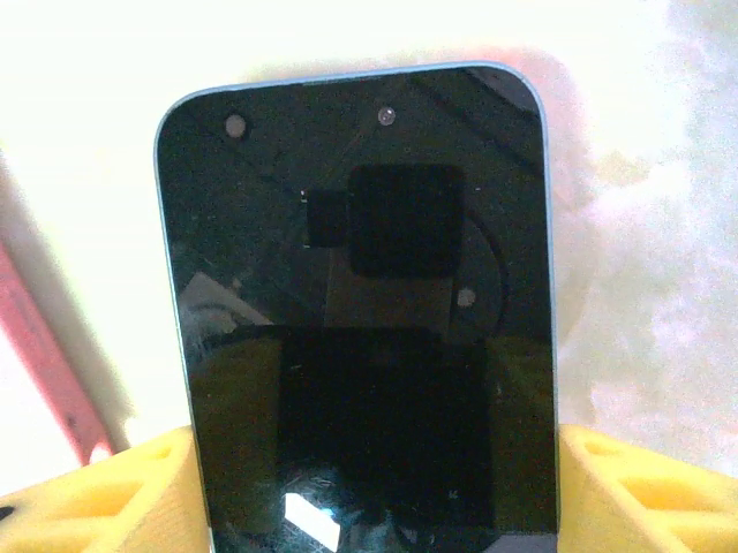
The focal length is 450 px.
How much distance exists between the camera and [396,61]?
3.81 inches

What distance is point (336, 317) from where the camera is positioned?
0.083m

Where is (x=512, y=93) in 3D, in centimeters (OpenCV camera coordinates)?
(2.5, -3.2, 7.8)

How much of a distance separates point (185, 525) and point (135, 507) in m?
0.017

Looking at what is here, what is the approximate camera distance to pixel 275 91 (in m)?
0.078

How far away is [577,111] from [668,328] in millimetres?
56

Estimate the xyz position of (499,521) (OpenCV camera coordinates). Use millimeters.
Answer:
(25, 47, 86)

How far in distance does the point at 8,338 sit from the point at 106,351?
21 mm

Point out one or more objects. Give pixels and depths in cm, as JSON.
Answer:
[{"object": "phone case", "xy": [57, 368], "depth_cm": 9.9}]

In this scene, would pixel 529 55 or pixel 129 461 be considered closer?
pixel 129 461

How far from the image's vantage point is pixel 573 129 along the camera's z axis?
0.327 ft

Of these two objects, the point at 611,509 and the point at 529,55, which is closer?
the point at 611,509

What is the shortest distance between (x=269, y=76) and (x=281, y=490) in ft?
0.279

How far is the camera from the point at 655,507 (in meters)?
0.070

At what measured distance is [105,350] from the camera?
0.332ft

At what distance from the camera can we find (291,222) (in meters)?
0.081

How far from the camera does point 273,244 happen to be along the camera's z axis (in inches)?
3.22
